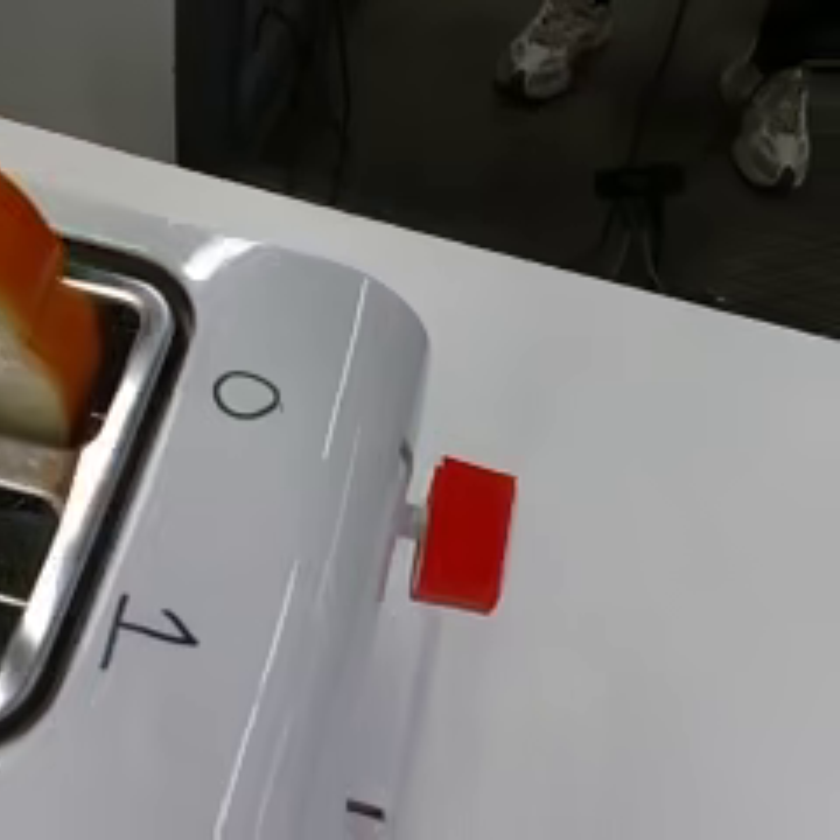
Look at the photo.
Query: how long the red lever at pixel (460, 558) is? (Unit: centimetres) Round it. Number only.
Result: 3
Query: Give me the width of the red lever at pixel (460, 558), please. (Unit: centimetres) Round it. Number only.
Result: 2
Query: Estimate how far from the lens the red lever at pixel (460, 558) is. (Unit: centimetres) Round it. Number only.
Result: 24
